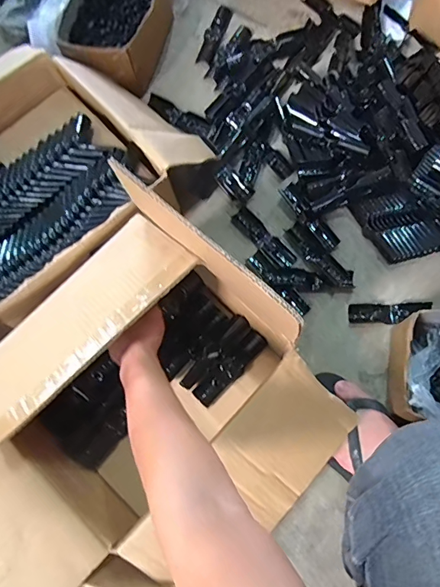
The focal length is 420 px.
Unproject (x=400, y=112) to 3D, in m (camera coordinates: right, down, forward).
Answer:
(0.285, -0.285, 0.657)

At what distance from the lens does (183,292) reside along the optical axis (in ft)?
2.136

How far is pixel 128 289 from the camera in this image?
506 millimetres

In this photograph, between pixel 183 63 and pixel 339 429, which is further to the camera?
pixel 183 63

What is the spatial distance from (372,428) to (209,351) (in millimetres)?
253

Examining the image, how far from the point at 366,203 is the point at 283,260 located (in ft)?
0.524

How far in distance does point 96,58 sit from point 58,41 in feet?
0.222

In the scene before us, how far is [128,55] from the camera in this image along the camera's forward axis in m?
0.732

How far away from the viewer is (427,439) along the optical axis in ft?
0.674

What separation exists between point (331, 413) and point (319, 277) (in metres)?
0.231

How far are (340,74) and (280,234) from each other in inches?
12.25

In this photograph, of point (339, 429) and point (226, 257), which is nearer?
point (226, 257)

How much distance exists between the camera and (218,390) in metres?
0.609

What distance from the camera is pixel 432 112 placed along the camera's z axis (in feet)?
2.289

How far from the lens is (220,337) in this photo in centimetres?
62.4

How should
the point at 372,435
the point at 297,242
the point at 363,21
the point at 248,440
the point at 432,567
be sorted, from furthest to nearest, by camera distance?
the point at 363,21
the point at 297,242
the point at 372,435
the point at 248,440
the point at 432,567

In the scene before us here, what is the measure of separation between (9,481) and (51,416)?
0.132 m

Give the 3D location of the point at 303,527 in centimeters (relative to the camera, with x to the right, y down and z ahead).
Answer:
(12.0, 33.5, 57.6)

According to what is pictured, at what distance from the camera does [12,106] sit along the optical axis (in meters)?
0.691

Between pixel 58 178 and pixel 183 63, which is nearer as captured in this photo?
pixel 58 178

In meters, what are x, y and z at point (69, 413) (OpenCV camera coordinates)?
(-0.214, 0.172, 0.607)

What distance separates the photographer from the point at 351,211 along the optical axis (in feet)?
2.283

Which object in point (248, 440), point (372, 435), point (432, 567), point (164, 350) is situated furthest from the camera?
point (164, 350)
